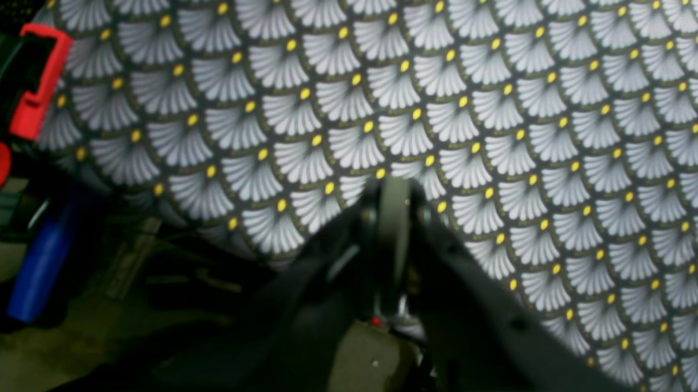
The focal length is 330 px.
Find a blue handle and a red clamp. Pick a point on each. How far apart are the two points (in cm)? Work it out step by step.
Blue handle: at (38, 271), depth ≈ 17.8 cm
Red clamp: at (50, 77), depth ≈ 15.8 cm
Offset across the image ≈ 10.3 cm
Depth offset = 17.8 − 15.8 = 2.0 cm
Total distance = √(offset across the image² + depth offset²) = √(10.3² + 2.0²) = 10.5 cm
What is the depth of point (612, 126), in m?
0.195
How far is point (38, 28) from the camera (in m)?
0.157
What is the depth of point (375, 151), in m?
0.180
